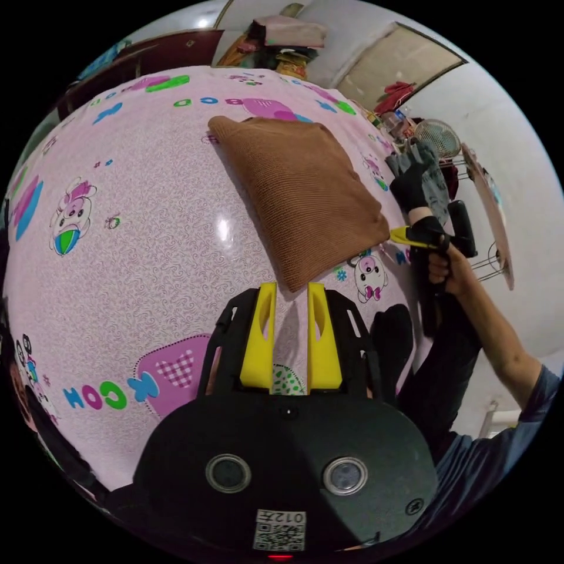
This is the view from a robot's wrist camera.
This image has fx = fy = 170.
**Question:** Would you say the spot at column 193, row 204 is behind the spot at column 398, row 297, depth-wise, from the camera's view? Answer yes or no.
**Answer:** no

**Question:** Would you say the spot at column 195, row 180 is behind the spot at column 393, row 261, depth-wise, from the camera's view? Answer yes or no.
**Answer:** no

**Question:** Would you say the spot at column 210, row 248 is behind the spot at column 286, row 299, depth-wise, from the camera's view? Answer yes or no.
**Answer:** no

